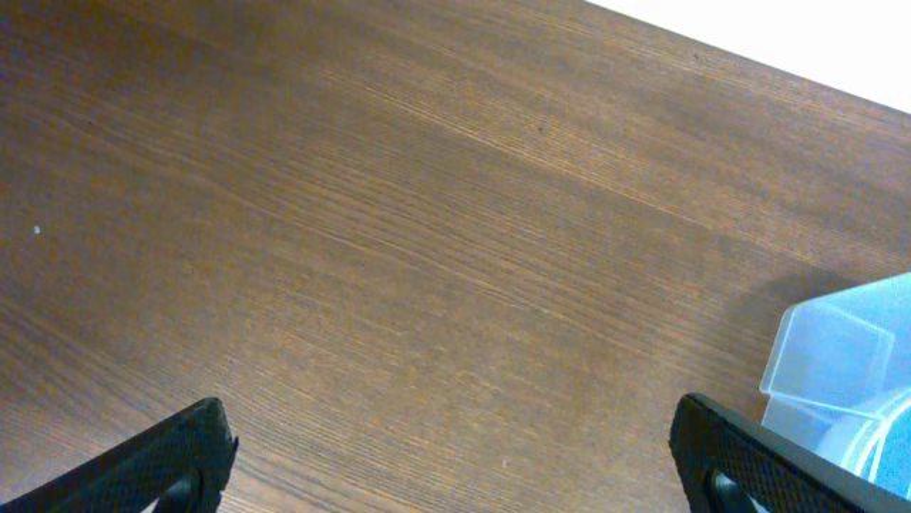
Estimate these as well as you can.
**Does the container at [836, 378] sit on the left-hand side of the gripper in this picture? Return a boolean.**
false

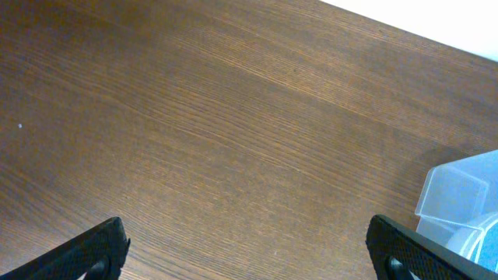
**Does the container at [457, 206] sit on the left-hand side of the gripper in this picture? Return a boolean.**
false

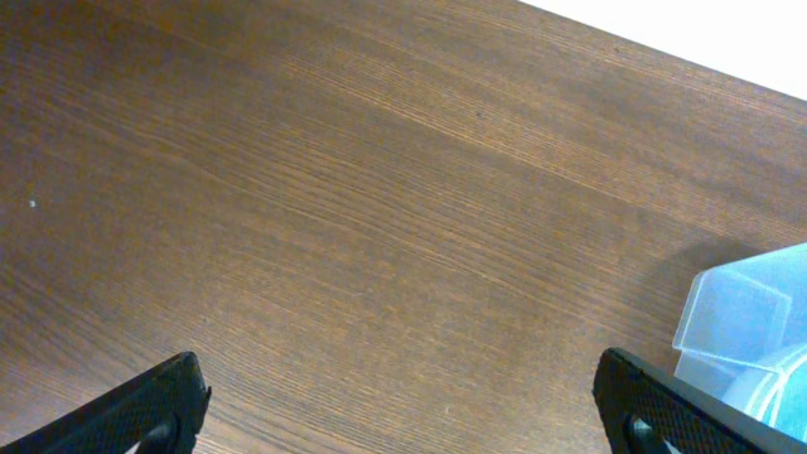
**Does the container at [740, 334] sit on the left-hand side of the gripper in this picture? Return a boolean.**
false

